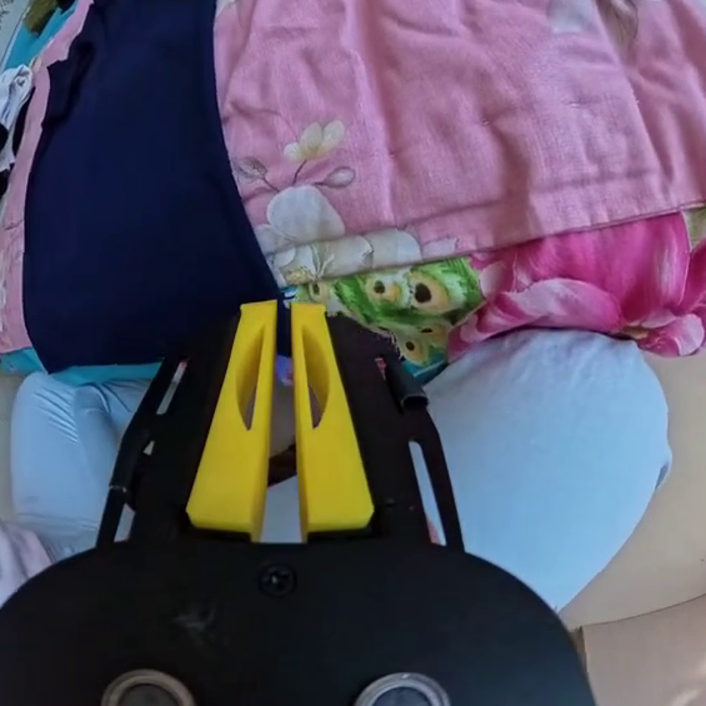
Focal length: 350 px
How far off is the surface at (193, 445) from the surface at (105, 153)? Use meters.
In the real scene, the surface at (105, 153) and the surface at (193, 445) are separated by 0.350 meters, point to point.
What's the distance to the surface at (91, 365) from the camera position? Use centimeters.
Relative to the camera, the surface at (91, 365) sits at a depth of 35.2 centimeters.
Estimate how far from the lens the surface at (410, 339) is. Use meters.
The camera is separated from the surface at (410, 339) by 0.230 meters.
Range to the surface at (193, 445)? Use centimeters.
The range from the camera to the surface at (193, 445) is 6.9 centimeters.
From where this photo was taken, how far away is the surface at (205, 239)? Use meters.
The estimated depth of the surface at (205, 239) from the camera is 0.209 meters.
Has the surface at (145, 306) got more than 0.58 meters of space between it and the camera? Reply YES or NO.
NO.
